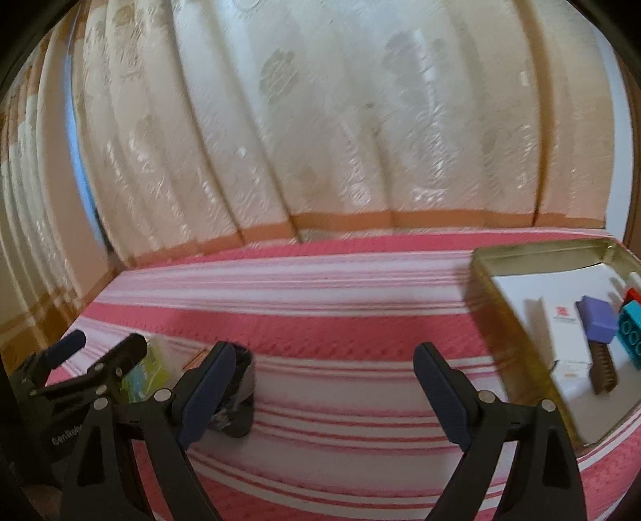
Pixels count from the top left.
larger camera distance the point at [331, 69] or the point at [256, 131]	the point at [256, 131]
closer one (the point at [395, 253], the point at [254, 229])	the point at [395, 253]
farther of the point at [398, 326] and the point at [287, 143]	the point at [287, 143]
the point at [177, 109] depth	25.7 centimetres
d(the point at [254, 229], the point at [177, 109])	24.0 centimetres
